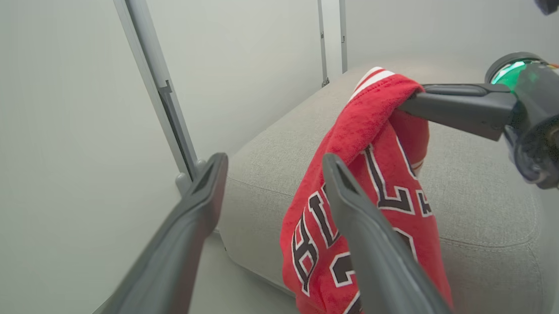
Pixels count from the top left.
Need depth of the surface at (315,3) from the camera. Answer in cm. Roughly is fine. 127 centimetres
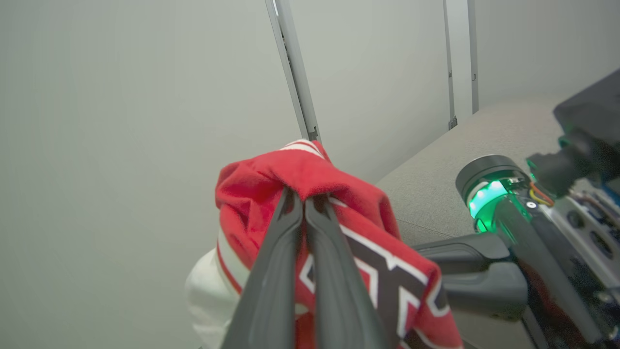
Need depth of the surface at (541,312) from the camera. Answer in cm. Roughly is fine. 9 centimetres
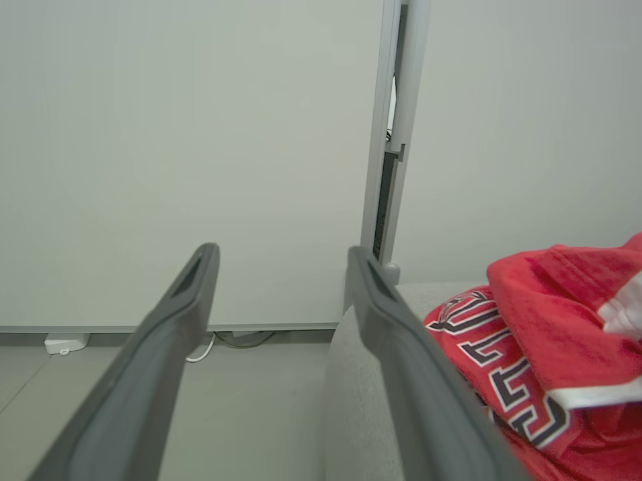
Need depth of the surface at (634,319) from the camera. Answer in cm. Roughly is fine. 21 centimetres
